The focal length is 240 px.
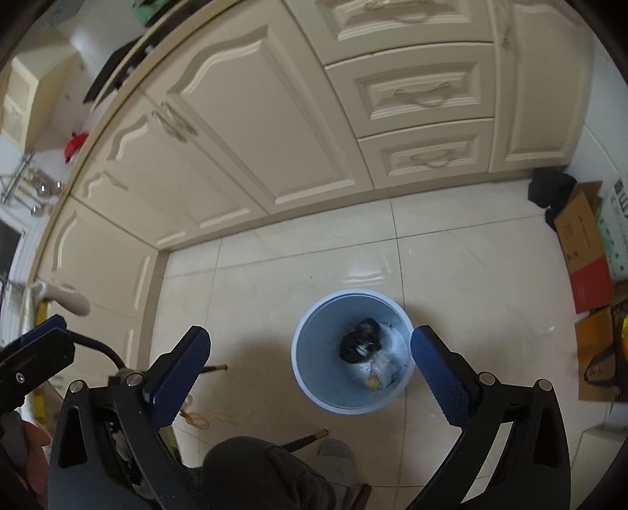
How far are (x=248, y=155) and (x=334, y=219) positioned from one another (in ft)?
1.23

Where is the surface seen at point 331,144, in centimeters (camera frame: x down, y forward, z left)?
(-28.6, 56.5, -6.0)

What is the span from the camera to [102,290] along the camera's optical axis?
0.81 m

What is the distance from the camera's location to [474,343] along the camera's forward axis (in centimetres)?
49.6

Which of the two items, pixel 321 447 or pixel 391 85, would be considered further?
pixel 321 447

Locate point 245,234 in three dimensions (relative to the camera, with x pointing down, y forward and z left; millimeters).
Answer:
(-101, 995, 262)

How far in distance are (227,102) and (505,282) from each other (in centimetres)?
85.3

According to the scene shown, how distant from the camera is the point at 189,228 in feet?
3.15

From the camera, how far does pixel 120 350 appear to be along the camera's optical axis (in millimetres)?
836

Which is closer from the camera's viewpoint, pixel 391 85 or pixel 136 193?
pixel 391 85

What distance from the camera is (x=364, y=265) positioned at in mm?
724

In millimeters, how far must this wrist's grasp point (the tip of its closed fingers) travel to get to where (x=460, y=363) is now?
81

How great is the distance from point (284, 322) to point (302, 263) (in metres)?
0.21

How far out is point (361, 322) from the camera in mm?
597

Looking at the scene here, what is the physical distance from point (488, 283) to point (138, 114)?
104.3 centimetres

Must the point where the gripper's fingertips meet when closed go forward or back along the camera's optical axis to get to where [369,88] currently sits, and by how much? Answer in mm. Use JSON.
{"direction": "forward", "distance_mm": 277}

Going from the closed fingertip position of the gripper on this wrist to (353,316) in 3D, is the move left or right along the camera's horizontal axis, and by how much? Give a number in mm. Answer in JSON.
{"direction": "right", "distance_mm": 111}

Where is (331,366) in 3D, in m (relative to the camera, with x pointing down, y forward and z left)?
(0.263, 0.543, -0.057)

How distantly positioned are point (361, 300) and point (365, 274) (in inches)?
8.75

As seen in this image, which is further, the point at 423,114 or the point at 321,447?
the point at 321,447

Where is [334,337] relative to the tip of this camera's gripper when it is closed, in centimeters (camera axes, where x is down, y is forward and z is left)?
(16.2, 44.8, -6.6)

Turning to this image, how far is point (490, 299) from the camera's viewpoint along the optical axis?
1.698 feet

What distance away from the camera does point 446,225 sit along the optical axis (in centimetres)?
65.3

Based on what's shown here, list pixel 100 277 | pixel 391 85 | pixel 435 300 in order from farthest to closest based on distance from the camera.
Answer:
pixel 100 277, pixel 435 300, pixel 391 85

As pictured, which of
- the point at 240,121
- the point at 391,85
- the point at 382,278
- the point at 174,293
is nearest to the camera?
the point at 391,85

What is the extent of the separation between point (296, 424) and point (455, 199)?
85.8cm

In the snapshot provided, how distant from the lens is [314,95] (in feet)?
1.42
